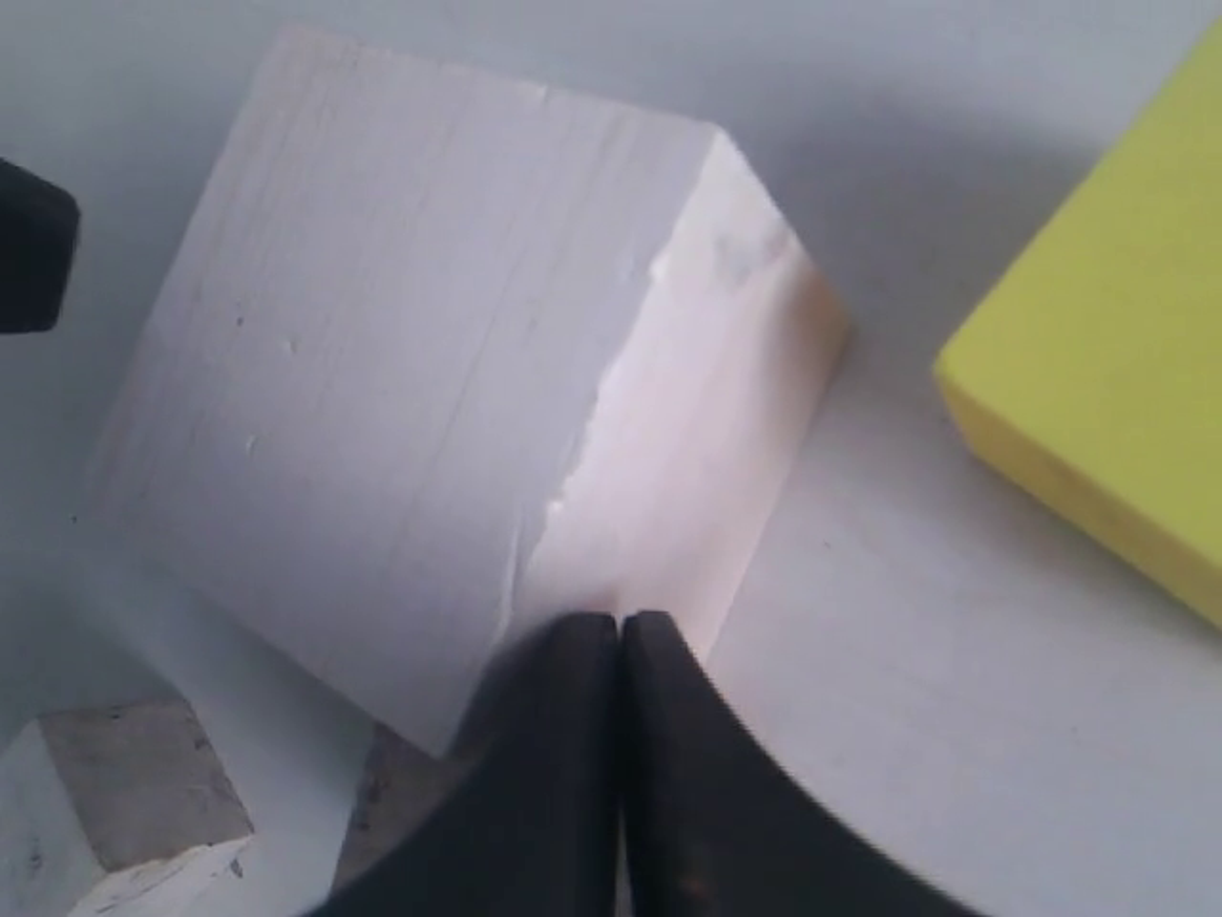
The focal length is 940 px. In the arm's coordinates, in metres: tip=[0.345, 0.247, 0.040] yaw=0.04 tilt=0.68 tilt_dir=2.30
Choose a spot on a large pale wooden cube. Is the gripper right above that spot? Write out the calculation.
Large pale wooden cube: pixel (485, 358)
Spot straight below the gripper: (761, 649)
Error right in the picture ~ -0.010 m
Error up in the picture ~ 0.039 m
Picture right, in the arm's axes = (cos(yaw), sin(yaw)) = (cos(0.04), sin(0.04)) = (0.999, 0.040)
Picture up, in the arm's axes = (-sin(yaw), cos(yaw)) = (-0.040, 0.999)
Move = error right * picture right + error up * picture up = -0.010 * (0.999, 0.040) + 0.039 * (-0.040, 0.999) = (-0.012, 0.039) m
New position = tip + move = (0.345, 0.247) + (-0.012, 0.039) = (0.333, 0.286) m
Distance to move = sqrt((-0.012)**2 + 0.039**2) = 0.041 m
Lined up (within 0.02 m)? 0.041 >= 0.02, so no
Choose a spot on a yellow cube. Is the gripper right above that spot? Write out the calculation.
Yellow cube: pixel (1079, 381)
Spot straight below the gripper: (761, 649)
Error right in the picture ~ 0.054 m
Error up in the picture ~ 0.037 m
Picture right, in the arm's axes = (cos(yaw), sin(yaw)) = (cos(0.04), sin(0.04)) = (0.999, 0.040)
Picture up, in the arm's axes = (-sin(yaw), cos(yaw)) = (-0.040, 0.999)
Move = error right * picture right + error up * picture up = 0.054 * (0.999, 0.040) + 0.037 * (-0.040, 0.999) = (0.052, 0.039) m
New position = tip + move = (0.345, 0.247) + (0.052, 0.039) = (0.397, 0.286) m
Distance to move = sqrt(0.052**2 + 0.039**2) = 0.065 m
Lined up (within 0.02 m)? 0.065 >= 0.02, so no
